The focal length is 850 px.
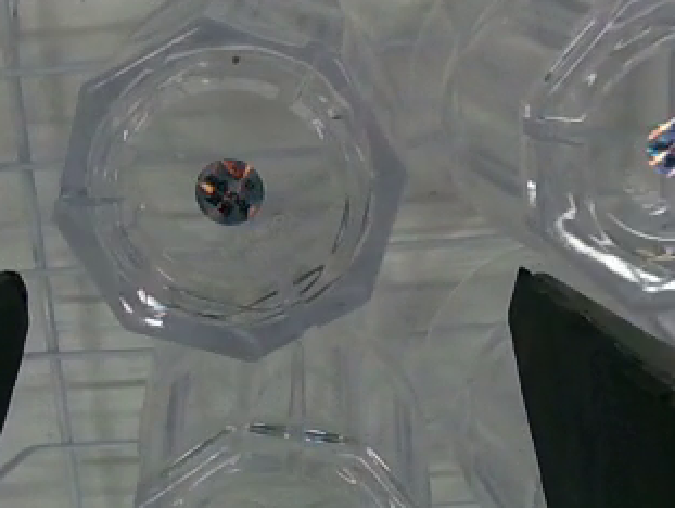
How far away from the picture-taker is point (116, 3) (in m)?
0.251

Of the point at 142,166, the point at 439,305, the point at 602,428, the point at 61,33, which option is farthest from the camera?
the point at 439,305

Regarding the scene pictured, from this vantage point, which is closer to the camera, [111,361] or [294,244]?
[294,244]

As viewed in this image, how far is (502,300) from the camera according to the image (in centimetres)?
28.2

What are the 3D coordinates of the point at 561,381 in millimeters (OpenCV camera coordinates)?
(33, 19, 129)

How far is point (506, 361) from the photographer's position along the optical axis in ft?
0.940

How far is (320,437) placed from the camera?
6.91 inches

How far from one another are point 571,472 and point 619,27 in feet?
0.251

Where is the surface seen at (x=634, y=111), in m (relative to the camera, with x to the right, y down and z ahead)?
(0.054, -0.026, 0.154)

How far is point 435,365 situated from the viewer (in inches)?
11.42

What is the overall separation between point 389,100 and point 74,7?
0.331 feet

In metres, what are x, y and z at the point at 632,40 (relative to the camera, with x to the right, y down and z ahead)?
(0.052, -0.038, 0.148)

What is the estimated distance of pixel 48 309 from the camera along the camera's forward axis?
28.0cm

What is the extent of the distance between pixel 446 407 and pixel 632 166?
6.02 inches

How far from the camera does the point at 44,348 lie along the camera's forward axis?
11.26 inches

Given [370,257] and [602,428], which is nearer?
[602,428]

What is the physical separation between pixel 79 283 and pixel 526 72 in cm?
17.7

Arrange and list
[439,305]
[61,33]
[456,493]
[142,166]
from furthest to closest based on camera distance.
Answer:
[456,493], [439,305], [61,33], [142,166]

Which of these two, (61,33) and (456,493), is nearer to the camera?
(61,33)

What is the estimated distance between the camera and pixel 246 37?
0.480 ft

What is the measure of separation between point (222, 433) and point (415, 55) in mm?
136

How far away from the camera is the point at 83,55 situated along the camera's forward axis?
0.256 meters

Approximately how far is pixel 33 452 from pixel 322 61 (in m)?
0.210
